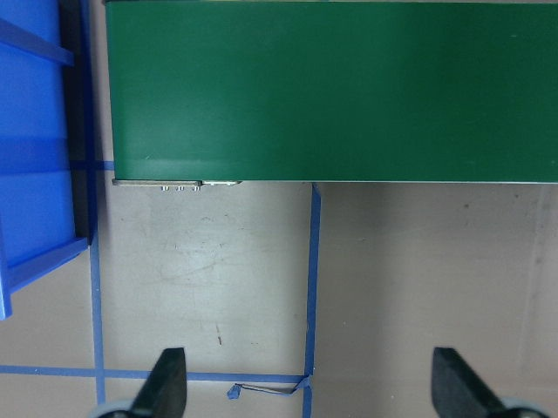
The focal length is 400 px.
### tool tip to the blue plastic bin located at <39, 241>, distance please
My estimate: 31 cm.

